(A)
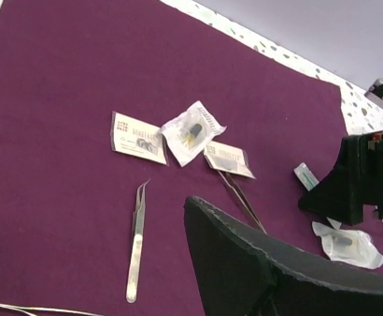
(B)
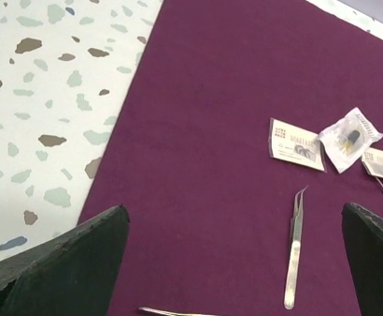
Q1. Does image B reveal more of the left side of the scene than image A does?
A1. yes

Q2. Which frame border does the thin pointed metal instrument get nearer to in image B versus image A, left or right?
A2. right

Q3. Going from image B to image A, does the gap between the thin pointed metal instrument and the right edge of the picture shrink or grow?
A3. grow

